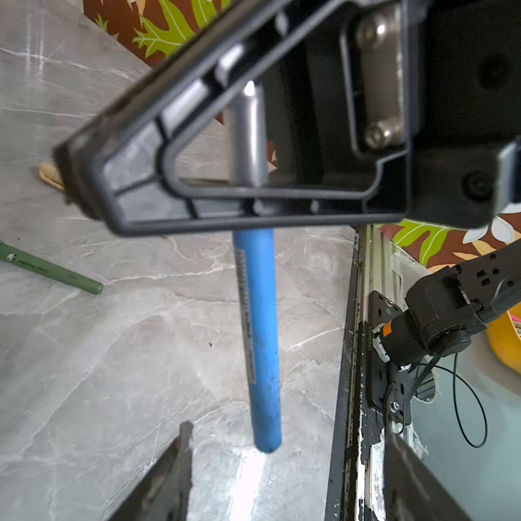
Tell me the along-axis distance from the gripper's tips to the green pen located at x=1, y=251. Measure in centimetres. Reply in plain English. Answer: Looking down the gripper's axis, the fingertips are behind the green pen located at x=1, y=251 by 17.4 cm.
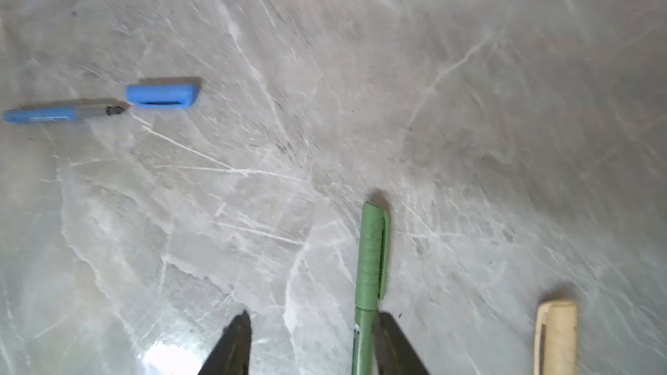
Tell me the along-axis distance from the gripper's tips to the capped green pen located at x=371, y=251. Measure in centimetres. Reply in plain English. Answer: Looking down the gripper's axis, the fingertips are behind the capped green pen located at x=371, y=251 by 8.3 cm.
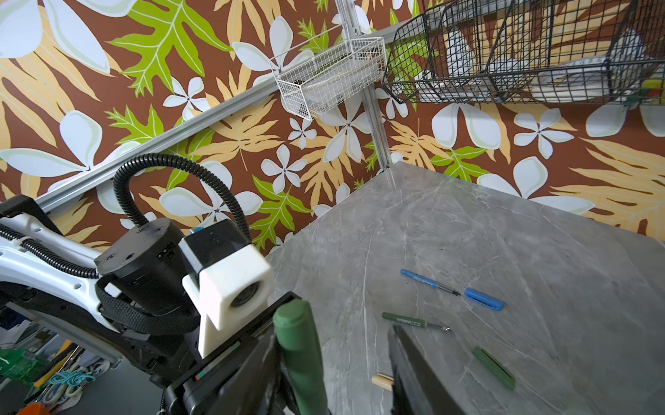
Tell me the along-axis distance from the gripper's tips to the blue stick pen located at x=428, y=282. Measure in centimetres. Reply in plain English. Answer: Looking down the gripper's axis, the fingertips are behind the blue stick pen located at x=428, y=282 by 29.9 cm.
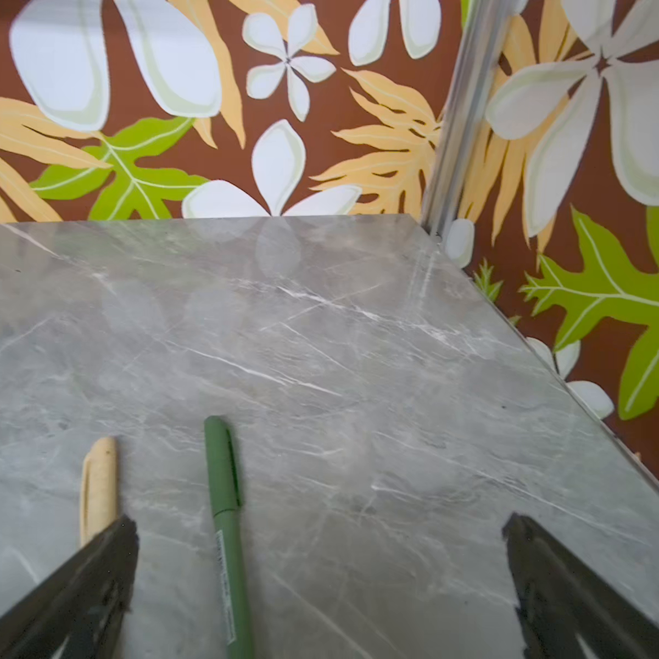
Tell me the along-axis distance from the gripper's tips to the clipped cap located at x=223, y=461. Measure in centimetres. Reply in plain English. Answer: Looking down the gripper's axis, the fingertips are behind the clipped cap located at x=223, y=461 by 9.4 cm.
